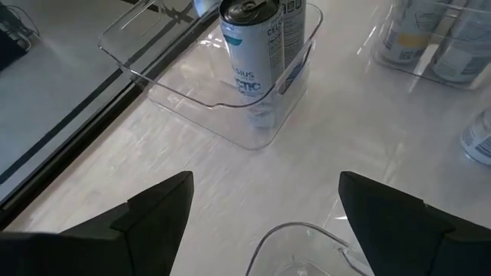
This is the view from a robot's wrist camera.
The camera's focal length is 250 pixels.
| the soda can at (462, 57) left or right of hand | Right. |
| EE-frame vertical error the soda can at (462, 57) | Up by 4.8 cm. |
| the soda can at (462, 57) along-axis distance ahead of gripper | 21.5 cm. |
